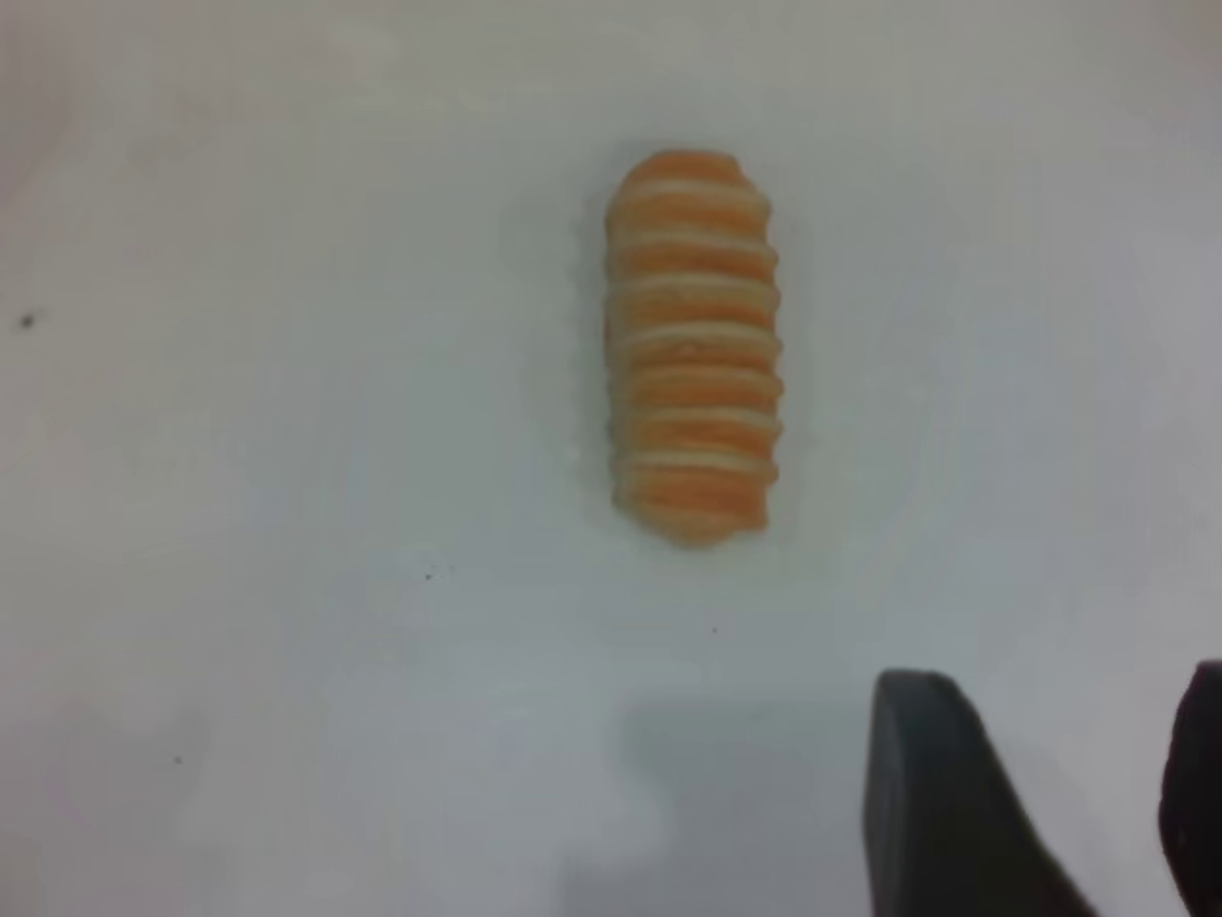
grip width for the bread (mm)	63
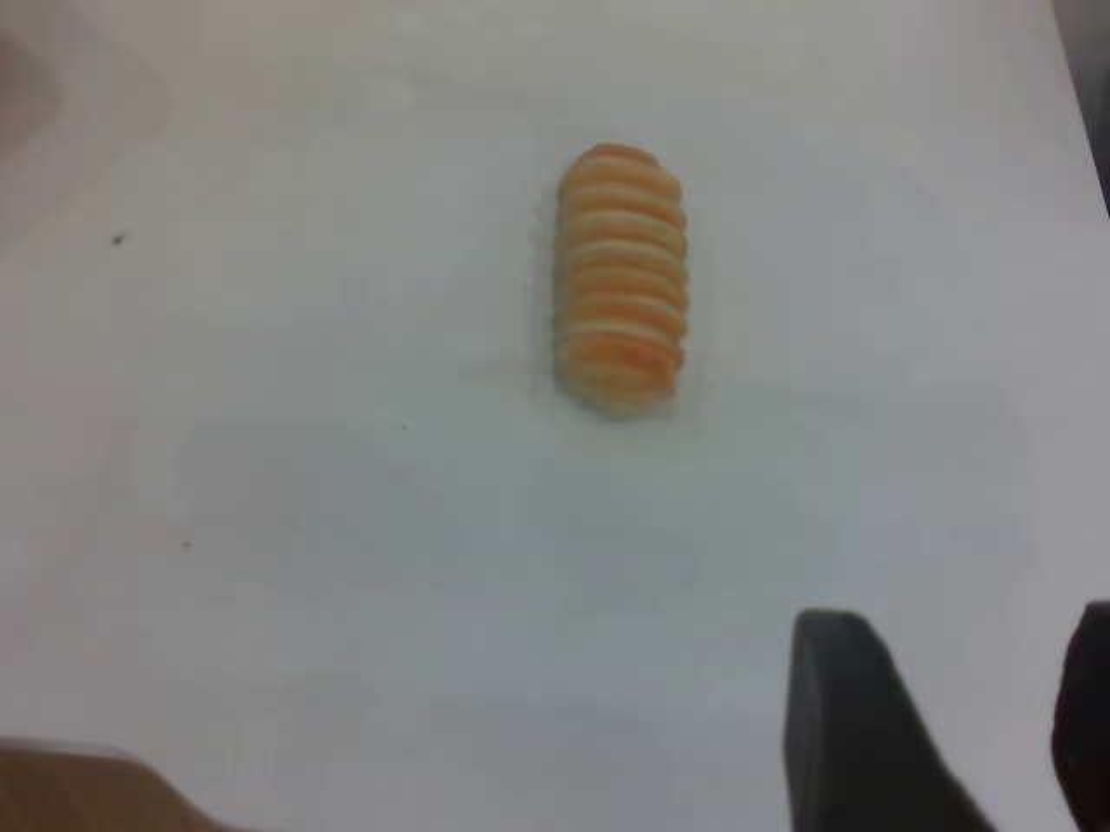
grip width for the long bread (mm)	64
